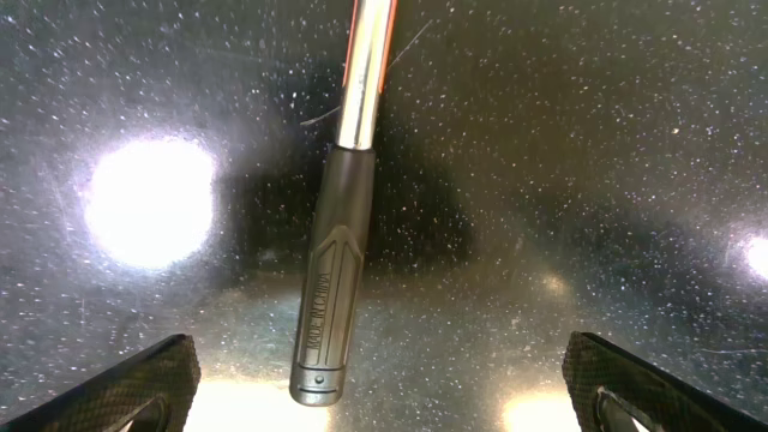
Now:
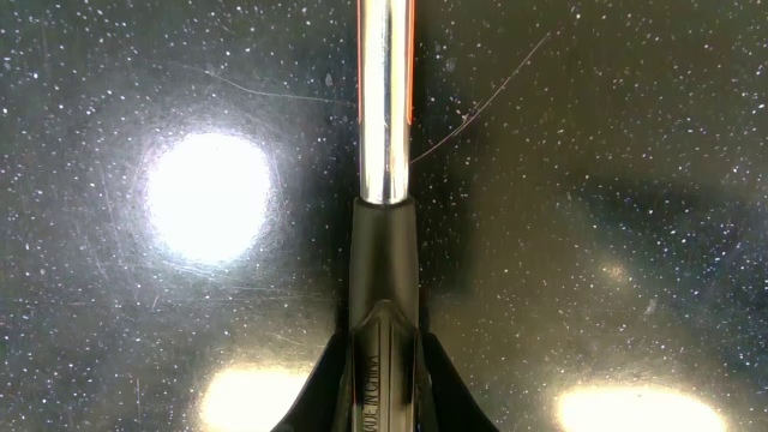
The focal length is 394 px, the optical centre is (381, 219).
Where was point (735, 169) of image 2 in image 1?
[571, 135]
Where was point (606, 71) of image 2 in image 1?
[473, 52]
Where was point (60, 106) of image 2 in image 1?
[31, 46]
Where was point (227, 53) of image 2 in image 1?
[180, 15]
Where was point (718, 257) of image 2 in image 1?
[564, 204]
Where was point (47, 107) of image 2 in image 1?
[19, 46]
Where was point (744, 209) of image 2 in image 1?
[580, 166]
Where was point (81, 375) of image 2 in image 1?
[29, 292]
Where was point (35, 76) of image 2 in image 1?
[9, 18]
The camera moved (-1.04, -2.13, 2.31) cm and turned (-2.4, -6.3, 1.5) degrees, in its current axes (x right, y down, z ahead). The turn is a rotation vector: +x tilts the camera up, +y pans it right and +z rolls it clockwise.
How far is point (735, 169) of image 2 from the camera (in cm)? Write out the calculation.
In image 1: (571, 135)
Lens distortion: small
With the camera's turn undone = (571, 135) rotated by (2.4, 6.3, -1.5) degrees = (627, 106)
Parallax in x = 627 - 735 = -108 px
Pixels from centre = 627 - 381 = 246 px
Depth = (focal length · move right - pixels from centre · move ahead) / parallax = (394 · (-1.04) - 246 · 2.31) / (-108) = (-409.76 - 568.26) / (-108) = -978.02 / (-108) = 9.1 cm
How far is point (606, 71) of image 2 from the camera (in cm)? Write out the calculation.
In image 1: (473, 52)
Lens distortion: small
With the camera's turn undone = (473, 52) rotated by (2.4, 6.3, -1.5) degrees = (517, 23)
Parallax in x = 517 - 606 = -89 px
Pixels from centre = 517 - 381 = 136 px
Depth = (focal length · move right - pixels from centre · move ahead) / parallax = (394 · (-1.04) - 136 · 2.31) / (-89) = (-409.76 - 314.16) / (-89) = -723.92 / (-89) = 8.1 cm
